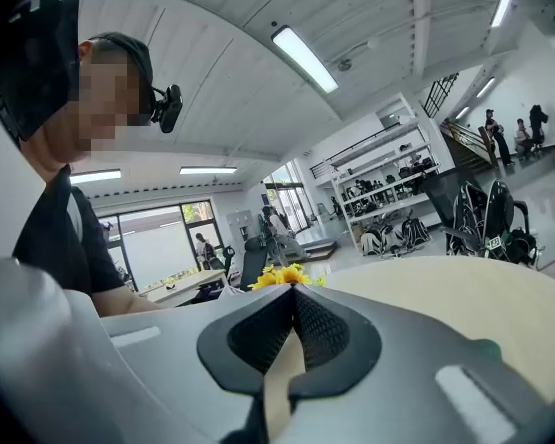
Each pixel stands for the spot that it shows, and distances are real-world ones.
dist the spot at pixel <365, 77> to the spot at pixel <412, 126>	1.2 m
camera proximity the spot at pixel <365, 77> vs the spot at pixel <307, 222>	The spot at pixel <365, 77>
proximity winner the spot at pixel <189, 193> vs the spot at pixel <412, 126>	The spot at pixel <412, 126>
estimated depth of the spot at pixel <160, 202>	3.5 m
viewer distance to the spot at pixel <372, 242>	2.2 m
the spot at pixel <254, 125> distance from lens	2.4 m
d(the spot at pixel <189, 193>, the spot at pixel <372, 242>)	4.6 m
the spot at pixel <254, 125> to the spot at pixel <307, 222> straight line	3.5 m
